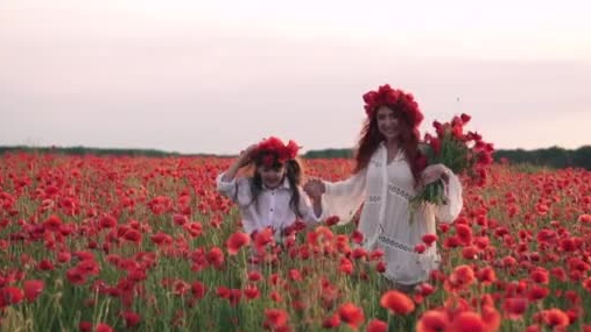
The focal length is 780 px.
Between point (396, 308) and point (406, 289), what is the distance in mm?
3116

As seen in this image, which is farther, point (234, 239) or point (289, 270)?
point (289, 270)

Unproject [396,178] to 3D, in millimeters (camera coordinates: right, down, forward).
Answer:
(747, 94, 5757)

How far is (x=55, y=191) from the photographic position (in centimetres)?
690

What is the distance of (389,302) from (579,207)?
625cm

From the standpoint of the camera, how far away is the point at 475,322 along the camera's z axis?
225 cm

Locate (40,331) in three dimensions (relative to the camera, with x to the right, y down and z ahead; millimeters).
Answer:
(-1357, 879, 4167)

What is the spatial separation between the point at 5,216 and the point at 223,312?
395cm

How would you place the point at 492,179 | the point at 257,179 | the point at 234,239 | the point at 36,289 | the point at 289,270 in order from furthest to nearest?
the point at 492,179 → the point at 257,179 → the point at 289,270 → the point at 234,239 → the point at 36,289

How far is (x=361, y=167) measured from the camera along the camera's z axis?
601cm

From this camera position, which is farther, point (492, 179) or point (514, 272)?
point (492, 179)

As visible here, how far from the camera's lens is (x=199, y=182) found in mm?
9731

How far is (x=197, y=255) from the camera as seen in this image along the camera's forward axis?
441 cm

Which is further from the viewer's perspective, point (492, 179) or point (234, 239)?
point (492, 179)

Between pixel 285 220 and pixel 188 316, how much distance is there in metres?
1.60

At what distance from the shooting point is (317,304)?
3895 millimetres

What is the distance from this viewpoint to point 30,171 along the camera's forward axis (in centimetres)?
1248

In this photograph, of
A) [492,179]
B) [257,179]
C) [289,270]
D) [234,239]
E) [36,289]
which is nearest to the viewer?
[36,289]

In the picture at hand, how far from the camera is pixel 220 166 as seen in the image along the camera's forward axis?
1344cm

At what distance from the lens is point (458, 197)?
544cm

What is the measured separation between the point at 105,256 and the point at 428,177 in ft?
7.51

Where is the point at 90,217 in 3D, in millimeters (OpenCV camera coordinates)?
(-1597, 399, 6089)

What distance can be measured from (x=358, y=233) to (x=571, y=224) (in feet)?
12.5
